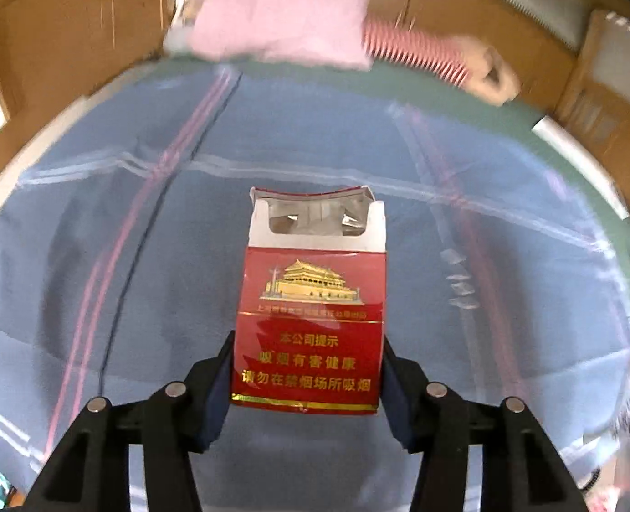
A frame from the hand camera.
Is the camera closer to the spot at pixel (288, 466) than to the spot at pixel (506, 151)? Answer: yes
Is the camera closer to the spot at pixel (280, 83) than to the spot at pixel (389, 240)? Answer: no
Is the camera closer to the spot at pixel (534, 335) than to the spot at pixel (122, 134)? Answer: yes
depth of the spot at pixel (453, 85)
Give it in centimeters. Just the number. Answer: 74.3
